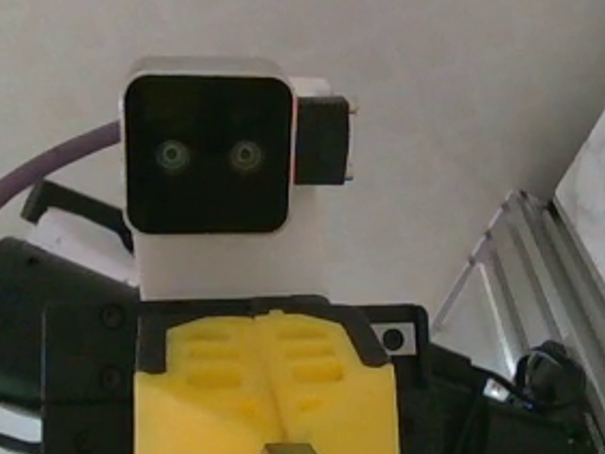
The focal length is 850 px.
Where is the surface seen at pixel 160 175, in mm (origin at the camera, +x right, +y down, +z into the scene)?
(-34, -13, 206)

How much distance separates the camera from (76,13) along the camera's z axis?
0.673 meters

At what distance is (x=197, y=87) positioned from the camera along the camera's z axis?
202 millimetres

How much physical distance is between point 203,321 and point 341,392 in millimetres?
48

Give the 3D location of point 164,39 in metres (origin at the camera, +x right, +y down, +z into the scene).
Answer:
(-0.110, -0.150, 0.679)

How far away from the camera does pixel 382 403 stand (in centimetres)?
15.4

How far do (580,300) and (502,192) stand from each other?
202mm

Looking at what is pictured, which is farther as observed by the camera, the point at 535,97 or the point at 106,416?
the point at 535,97

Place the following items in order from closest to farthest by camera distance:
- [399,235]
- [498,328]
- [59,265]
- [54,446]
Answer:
[54,446] < [59,265] < [498,328] < [399,235]

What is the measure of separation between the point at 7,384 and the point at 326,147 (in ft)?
0.453

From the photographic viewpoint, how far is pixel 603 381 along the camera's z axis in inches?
18.64

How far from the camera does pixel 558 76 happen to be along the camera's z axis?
26.67 inches

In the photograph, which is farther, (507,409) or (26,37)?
(26,37)

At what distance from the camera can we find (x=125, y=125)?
201 millimetres

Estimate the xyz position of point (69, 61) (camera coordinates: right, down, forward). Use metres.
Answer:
(-0.190, -0.136, 0.691)

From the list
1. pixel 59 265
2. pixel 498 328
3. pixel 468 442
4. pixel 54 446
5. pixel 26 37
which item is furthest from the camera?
pixel 26 37

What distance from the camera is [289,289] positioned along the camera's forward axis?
0.222 m

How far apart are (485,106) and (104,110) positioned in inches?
12.44

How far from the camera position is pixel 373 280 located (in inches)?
30.35

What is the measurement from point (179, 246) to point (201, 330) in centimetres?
3.3

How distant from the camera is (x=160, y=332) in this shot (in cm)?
18.3

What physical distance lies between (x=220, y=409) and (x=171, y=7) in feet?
1.861

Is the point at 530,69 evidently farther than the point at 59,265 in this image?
Yes
